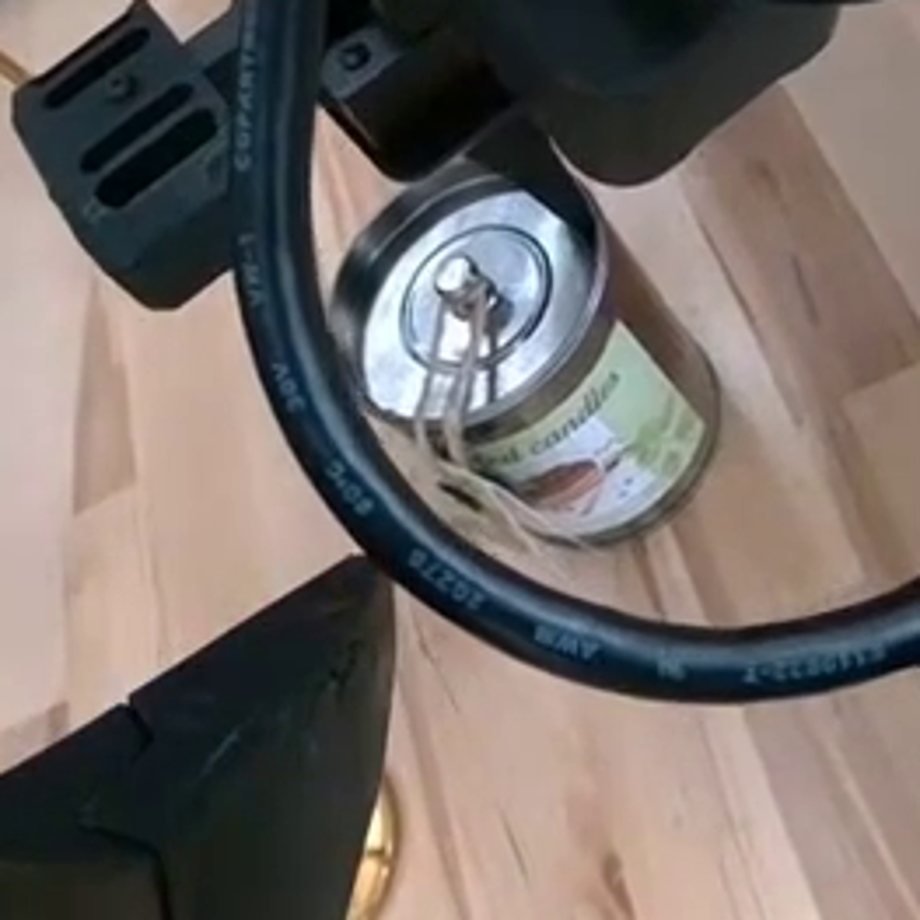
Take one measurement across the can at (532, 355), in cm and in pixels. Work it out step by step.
True size ≈ 6.5 cm
Edge pixels: (427, 432), (642, 276)
Size in pixels = sqrt((642 - 427)^2 + (432 - 276)^2) = 266 px
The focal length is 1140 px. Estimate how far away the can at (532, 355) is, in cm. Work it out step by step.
Depth = focal length * true size / size in pixels = 1140 * 6.5 / 266 = 27.9 cm
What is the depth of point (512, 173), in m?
0.257
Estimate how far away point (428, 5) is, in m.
0.178
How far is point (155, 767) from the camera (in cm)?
6.5
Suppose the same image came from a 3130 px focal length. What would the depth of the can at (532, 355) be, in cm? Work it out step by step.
Depth = focal length * true size / size in pixels = 3130 * 6.5 / 266 = 76.5 cm
